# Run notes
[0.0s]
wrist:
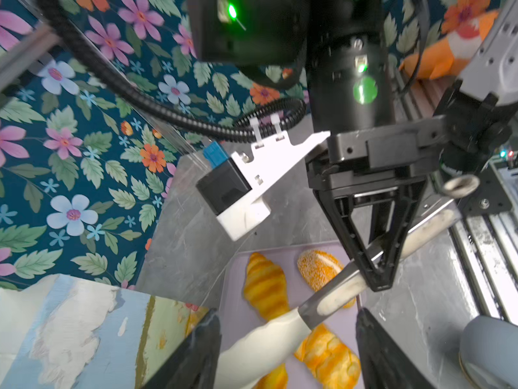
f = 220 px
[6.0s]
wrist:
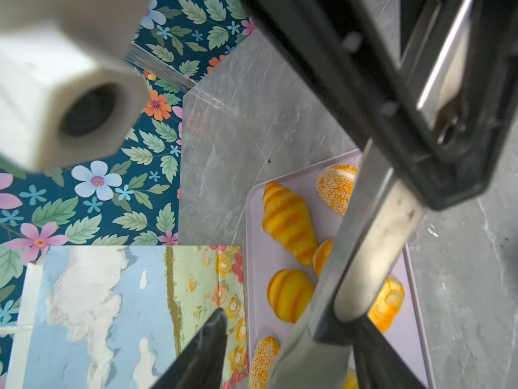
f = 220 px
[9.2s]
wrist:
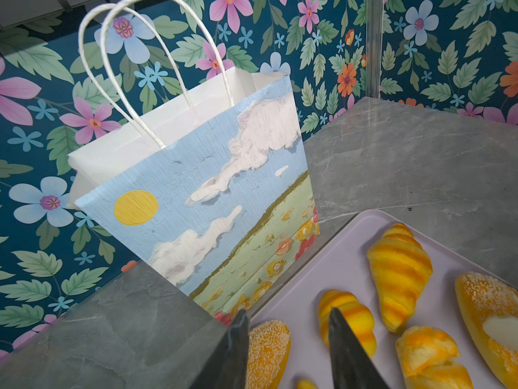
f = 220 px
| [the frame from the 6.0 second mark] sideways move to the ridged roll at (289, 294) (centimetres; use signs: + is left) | -0.3 |
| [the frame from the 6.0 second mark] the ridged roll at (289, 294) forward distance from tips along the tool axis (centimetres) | 15.2 |
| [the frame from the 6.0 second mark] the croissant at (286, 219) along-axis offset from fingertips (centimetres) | 21.4 |
